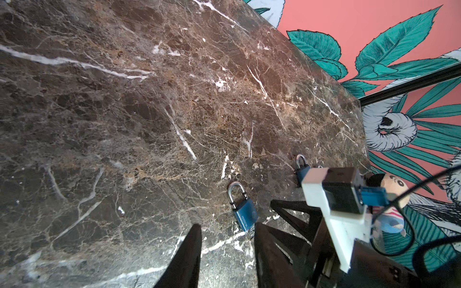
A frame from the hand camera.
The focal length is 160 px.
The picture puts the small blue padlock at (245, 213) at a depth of twenty-six centimetres.
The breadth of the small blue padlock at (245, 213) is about four centimetres.
